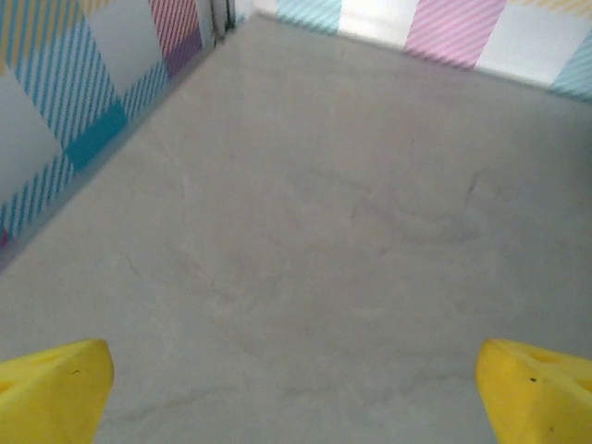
Q1. Say whether point column 275, row 259 sits closer to the lens than point column 378, row 104 does. Answer in JSON.
A1. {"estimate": true}

Q2. What is the direct line distance between point column 378, row 104 and point column 99, row 170 (centimeters)? Answer in JSON.
A2. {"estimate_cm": 28.6}

Q3. Point column 506, row 165 from point column 275, row 259, distance (centimeters)? Answer in JSON.
A3. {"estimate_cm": 24.5}

Q4. Which is farther away in this picture, point column 506, row 165 or point column 381, row 425? Answer in JSON.
A4. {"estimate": "point column 506, row 165"}

Q5. depth of point column 99, row 170 relative to point column 61, row 326, how much more
[centimeters] Answer in JSON.
A5. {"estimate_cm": 7.7}

Q6. Distance of point column 67, row 362 from the lens (centimeters)? Answer in JSON.
A6. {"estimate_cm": 7.6}

